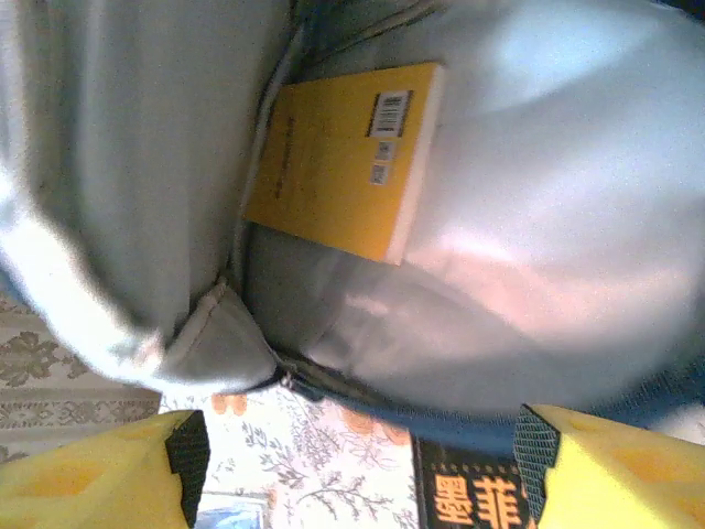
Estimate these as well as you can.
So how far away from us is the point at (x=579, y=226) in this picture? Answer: about 7.8 inches
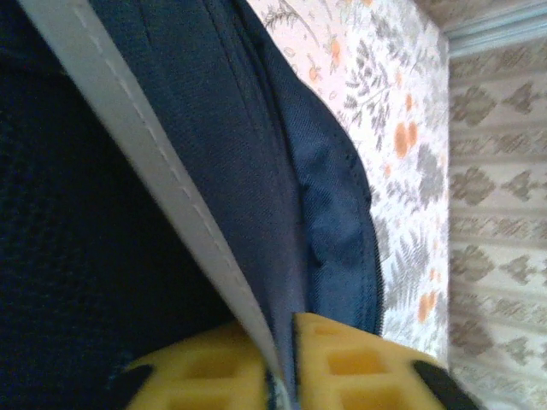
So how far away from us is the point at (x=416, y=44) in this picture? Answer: about 16.4 inches
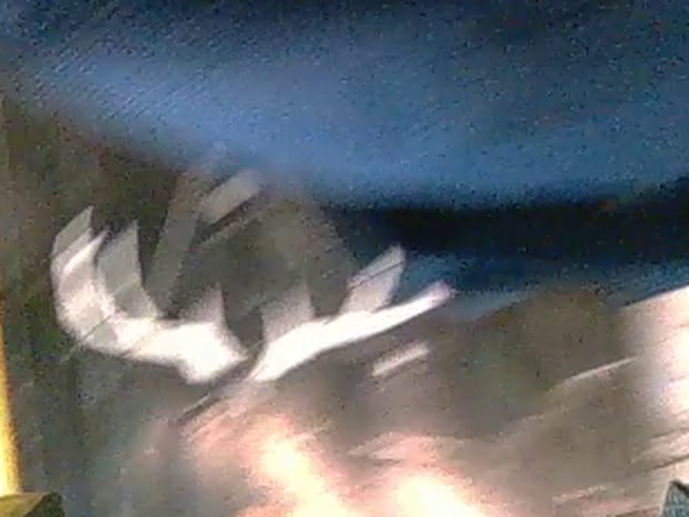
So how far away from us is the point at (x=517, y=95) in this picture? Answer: about 5.7 inches
